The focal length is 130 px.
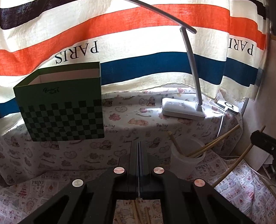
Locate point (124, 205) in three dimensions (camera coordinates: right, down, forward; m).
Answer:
(-0.032, 0.228, 0.261)

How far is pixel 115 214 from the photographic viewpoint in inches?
9.20

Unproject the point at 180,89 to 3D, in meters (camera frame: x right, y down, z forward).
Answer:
(0.149, -0.079, 0.441)

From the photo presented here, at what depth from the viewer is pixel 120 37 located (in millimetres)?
307

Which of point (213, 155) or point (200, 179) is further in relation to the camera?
point (213, 155)

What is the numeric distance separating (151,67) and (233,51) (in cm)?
27.5

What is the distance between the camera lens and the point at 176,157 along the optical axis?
30.4 centimetres

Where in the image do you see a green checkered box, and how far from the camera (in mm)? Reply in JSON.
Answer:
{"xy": [61, 104], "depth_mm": 202}

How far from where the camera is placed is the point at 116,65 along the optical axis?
13.53 inches

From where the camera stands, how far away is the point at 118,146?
32.3 centimetres

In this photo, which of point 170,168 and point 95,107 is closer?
point 95,107

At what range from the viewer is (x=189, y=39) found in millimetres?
270

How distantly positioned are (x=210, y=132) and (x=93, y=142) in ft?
1.221

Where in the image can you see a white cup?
(186, 155)

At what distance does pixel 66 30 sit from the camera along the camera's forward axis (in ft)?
0.711

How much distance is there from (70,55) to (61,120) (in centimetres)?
18.8

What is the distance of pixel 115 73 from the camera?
0.354 meters

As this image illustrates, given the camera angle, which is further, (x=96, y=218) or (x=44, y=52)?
(x=44, y=52)

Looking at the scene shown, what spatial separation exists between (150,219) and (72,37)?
18.55 inches

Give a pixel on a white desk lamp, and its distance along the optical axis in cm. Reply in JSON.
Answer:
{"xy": [181, 111], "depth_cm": 35.0}
